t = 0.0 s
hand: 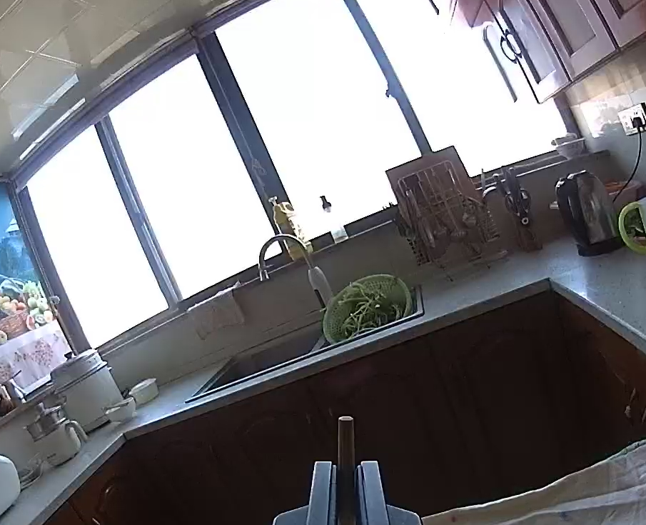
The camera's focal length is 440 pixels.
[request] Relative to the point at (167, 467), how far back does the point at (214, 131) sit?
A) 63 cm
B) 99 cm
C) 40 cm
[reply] A
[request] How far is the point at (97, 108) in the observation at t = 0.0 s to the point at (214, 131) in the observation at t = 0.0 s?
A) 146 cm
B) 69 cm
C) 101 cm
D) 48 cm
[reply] B
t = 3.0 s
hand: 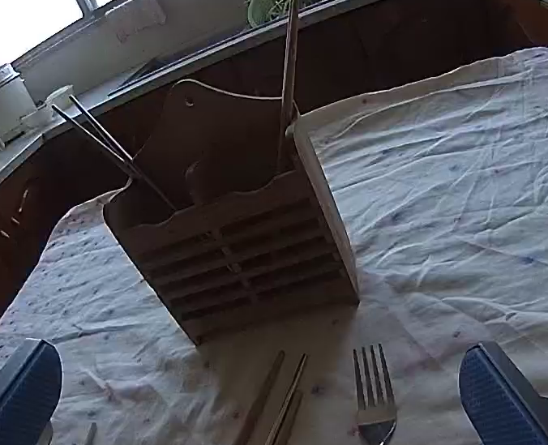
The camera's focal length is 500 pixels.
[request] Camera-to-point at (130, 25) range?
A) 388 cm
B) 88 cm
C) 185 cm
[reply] C
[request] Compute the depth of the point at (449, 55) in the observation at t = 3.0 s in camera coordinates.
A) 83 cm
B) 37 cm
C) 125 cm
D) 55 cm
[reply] C
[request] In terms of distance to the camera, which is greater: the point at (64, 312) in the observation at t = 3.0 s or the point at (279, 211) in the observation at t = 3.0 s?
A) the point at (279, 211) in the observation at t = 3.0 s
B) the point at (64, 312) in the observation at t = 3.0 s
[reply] B
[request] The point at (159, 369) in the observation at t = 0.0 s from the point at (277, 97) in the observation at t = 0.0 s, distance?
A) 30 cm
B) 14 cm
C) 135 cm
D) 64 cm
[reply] C
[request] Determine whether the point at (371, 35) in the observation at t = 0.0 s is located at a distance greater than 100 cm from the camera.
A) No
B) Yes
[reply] B
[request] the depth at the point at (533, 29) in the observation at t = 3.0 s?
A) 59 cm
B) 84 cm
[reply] B
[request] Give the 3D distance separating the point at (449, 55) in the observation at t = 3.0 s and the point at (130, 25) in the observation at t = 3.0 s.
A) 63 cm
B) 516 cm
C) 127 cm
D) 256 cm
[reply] C
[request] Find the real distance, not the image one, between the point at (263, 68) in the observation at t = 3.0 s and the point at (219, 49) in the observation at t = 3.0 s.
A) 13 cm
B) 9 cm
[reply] A
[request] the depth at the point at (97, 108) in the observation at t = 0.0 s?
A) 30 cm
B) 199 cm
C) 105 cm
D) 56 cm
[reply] B
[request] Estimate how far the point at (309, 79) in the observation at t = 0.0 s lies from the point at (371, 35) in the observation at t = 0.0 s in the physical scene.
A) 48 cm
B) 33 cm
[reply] B
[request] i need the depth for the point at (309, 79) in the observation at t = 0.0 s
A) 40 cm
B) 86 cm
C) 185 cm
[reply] C
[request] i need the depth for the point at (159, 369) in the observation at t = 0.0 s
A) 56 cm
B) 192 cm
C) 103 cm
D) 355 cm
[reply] B
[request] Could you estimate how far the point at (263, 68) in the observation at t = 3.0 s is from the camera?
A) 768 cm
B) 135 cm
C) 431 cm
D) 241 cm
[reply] B
